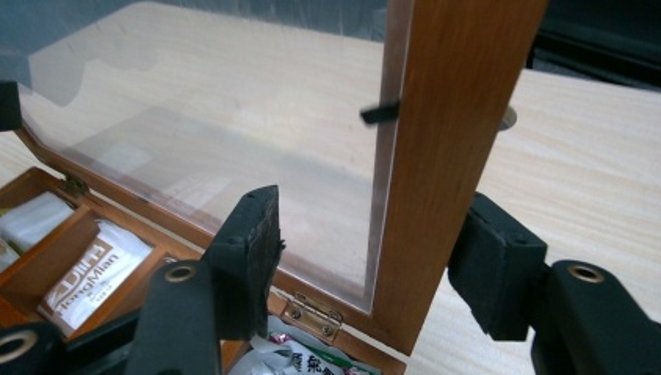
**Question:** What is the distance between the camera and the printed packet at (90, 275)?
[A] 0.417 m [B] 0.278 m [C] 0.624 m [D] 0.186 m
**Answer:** D

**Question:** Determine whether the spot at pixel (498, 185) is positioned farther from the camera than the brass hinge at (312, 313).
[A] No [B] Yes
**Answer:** B

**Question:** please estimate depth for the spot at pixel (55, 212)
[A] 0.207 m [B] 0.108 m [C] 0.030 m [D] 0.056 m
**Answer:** A

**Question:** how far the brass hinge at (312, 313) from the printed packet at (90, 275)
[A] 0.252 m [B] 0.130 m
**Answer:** B

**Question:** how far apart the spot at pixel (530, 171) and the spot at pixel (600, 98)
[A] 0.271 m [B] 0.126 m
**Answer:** B

